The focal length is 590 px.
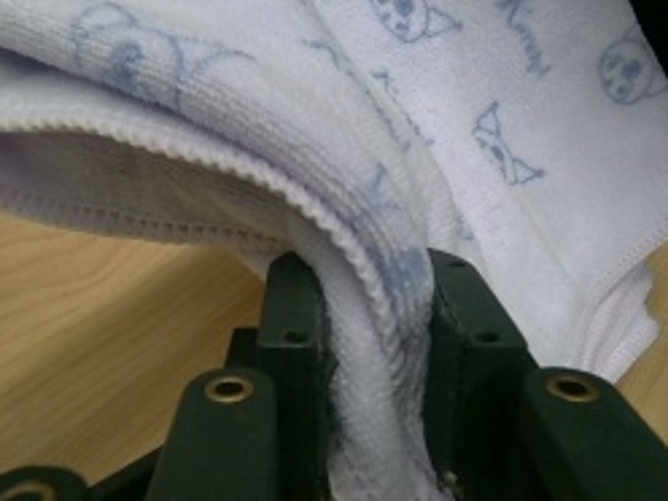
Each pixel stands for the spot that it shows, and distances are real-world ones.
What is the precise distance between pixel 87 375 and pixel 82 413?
1.4 cm

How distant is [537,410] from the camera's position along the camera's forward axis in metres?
0.07

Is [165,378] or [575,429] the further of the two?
[165,378]

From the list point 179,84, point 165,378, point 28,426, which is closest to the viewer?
point 179,84

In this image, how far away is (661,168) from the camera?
0.708 ft

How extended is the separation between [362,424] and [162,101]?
5.5cm

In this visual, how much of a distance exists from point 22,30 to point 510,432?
88 millimetres

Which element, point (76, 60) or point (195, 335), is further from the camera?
point (195, 335)

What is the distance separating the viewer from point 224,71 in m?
0.08

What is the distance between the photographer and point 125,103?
80mm

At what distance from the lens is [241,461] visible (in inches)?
2.27

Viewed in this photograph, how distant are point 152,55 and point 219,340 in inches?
6.02

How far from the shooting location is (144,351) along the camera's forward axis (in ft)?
0.69

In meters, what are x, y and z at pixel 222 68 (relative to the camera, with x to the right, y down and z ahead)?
(-0.015, -0.025, 0.080)

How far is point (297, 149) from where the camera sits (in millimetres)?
82

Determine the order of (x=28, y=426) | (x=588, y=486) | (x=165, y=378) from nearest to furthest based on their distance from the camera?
(x=588, y=486)
(x=28, y=426)
(x=165, y=378)

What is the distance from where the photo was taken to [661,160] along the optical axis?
216 mm

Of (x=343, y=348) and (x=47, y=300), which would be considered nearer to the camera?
(x=343, y=348)

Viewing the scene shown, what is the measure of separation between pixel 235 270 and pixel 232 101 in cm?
16.6

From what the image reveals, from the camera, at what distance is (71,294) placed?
21.8cm

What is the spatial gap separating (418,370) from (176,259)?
16.5 centimetres

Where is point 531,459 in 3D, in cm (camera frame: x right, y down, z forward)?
(2.4, 2.5, 7.1)

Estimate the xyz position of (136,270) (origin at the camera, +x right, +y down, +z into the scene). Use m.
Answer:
(-0.079, 0.008, 0.230)
